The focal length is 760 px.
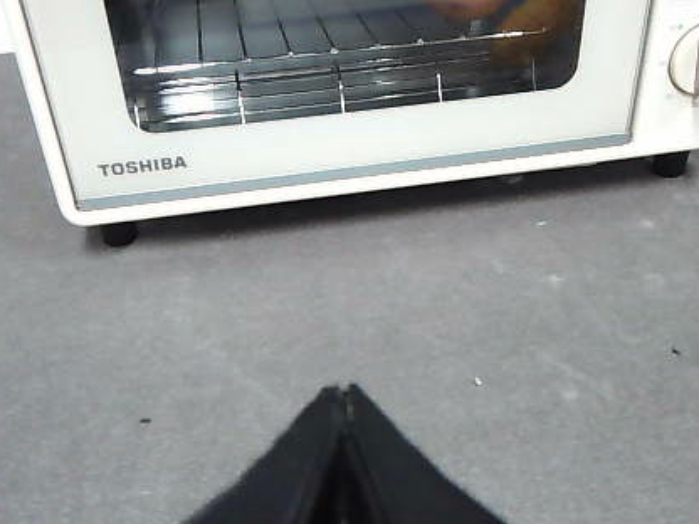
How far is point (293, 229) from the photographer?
415 mm

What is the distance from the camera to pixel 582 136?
40.3cm

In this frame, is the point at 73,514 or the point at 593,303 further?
the point at 593,303

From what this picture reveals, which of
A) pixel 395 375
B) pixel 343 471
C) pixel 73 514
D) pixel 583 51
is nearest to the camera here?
pixel 343 471

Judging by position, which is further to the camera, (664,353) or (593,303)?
(593,303)

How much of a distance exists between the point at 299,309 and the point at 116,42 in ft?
0.473

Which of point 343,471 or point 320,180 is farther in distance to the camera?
point 320,180

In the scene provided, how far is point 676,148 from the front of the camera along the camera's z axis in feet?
1.358

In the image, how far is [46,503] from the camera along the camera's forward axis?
26.9 centimetres

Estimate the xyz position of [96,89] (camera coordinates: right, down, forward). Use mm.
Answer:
(-114, -78, 343)

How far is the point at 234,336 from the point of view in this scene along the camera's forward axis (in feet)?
1.117

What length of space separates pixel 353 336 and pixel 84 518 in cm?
13.1

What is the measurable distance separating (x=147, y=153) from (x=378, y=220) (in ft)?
0.425

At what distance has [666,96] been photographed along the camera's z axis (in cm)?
39.4

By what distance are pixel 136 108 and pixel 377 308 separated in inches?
5.70

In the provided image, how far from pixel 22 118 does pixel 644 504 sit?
50.0cm

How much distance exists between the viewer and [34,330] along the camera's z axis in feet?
1.153

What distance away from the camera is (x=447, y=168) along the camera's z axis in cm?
39.6

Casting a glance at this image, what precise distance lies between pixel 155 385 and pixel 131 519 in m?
0.067

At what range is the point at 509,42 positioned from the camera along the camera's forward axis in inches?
14.46

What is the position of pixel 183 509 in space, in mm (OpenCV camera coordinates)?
(-57, 85, 263)

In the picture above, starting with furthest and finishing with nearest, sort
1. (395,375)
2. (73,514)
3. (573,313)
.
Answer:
1. (573,313)
2. (395,375)
3. (73,514)

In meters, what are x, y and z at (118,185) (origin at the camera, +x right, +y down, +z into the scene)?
(-0.113, -0.037, 0.370)
